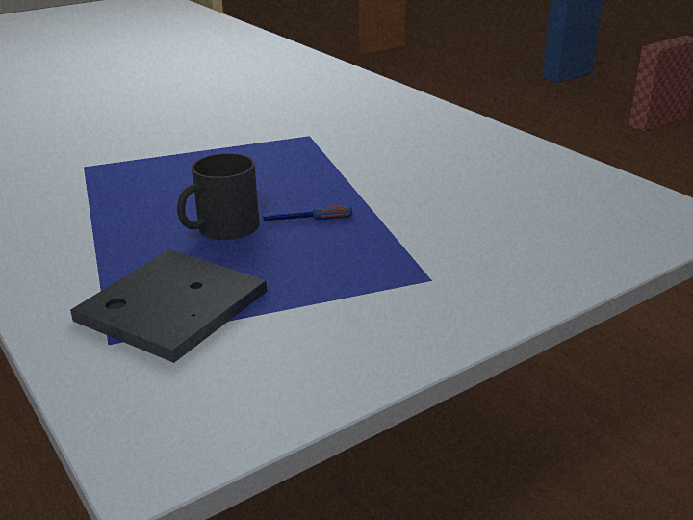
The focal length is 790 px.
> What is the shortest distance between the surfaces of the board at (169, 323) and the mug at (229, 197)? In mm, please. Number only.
40
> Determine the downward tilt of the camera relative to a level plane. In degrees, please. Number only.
30
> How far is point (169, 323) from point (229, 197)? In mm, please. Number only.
219
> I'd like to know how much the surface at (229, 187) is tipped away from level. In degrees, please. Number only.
90
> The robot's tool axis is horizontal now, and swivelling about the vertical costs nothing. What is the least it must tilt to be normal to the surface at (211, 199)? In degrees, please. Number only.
0
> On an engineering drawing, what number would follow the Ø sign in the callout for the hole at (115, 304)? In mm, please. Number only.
22
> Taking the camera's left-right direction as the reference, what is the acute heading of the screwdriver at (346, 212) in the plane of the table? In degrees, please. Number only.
9
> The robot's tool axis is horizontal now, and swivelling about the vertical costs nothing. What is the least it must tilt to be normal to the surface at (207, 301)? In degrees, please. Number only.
90
